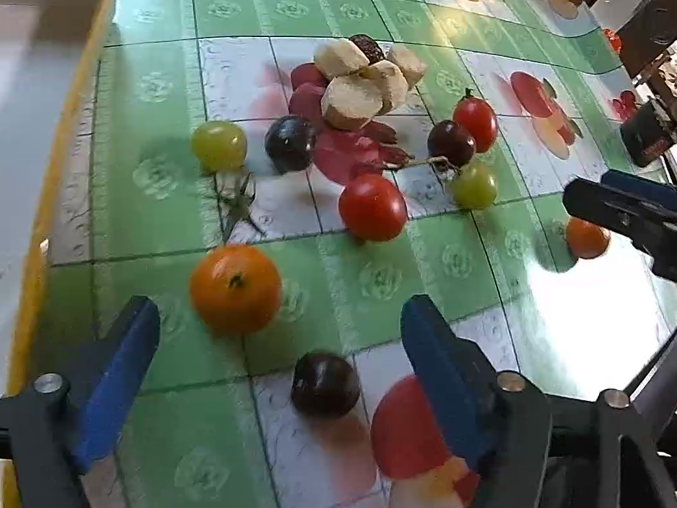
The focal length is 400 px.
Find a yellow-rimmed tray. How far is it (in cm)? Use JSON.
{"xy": [66, 134], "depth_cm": 14.5}
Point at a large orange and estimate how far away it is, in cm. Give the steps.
Location: (236, 288)
Edge pixels: (194, 311), (277, 269)
Apparent size = √((277 - 194)² + (311 - 269)²) = 93 px
Actual size ≈ 3.5 cm
Distance from the camera = focal length × actual size / apparent size = 400 × 3.5 / 93 = 15.1 cm
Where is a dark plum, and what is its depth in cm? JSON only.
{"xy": [325, 384], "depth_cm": 13.7}
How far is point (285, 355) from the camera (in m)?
0.160
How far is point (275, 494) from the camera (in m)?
0.131
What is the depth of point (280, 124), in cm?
19.1
